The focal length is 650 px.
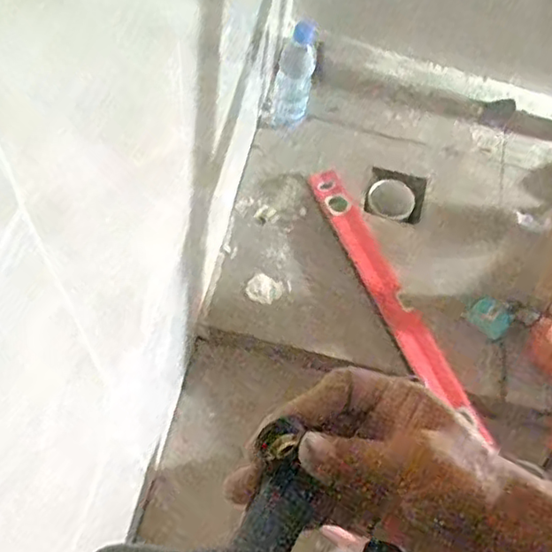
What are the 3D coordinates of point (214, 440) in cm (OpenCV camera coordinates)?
(-10.2, 27.3, 107.1)

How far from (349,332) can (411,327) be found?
104 millimetres

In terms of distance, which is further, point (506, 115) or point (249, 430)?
point (506, 115)

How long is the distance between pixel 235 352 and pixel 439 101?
67.6cm

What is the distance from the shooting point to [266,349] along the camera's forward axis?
1.094m

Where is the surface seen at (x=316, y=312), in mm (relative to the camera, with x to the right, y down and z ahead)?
(69, 63, 1113)

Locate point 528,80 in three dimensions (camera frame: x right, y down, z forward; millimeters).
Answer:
(524, -404, 1349)

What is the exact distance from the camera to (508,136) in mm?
1331

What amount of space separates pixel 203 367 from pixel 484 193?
0.641m

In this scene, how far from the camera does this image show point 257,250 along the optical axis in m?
1.169

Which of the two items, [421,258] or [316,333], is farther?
[421,258]

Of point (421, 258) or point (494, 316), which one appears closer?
point (494, 316)

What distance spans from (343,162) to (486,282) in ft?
1.209

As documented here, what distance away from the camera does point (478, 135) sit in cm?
132.2

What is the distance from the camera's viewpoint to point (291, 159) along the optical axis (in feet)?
4.259

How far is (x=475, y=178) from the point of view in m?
1.296

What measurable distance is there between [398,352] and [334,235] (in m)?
0.238

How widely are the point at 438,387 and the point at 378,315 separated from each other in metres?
0.155

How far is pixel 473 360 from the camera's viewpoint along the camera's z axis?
1123mm

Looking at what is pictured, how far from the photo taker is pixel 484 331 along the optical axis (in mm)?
1107

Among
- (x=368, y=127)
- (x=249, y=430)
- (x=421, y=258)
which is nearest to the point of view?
(x=249, y=430)

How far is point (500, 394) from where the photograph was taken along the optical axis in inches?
44.34

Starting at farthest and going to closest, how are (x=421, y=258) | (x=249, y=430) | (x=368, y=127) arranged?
(x=368, y=127) > (x=421, y=258) > (x=249, y=430)
